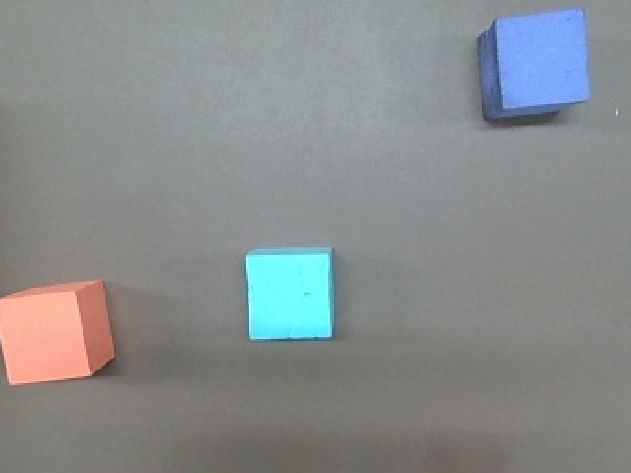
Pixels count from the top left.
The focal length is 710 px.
Quick one: depth of point (145, 362)? Answer in a sentence.
In camera coordinates, point (145, 362) has a depth of 22.1 in.

What depth does the camera see point (154, 74) at? Answer in a sentence.
Point (154, 74) appears at a camera distance of 21.5 in.

please estimate depth for point (241, 44)
Answer in a sentence.
In camera coordinates, point (241, 44) has a depth of 21.4 in.

what is distance of point (250, 180) to the camera
Answer in a sentence.
Relative to the camera, point (250, 180) sits at a depth of 21.6 in.

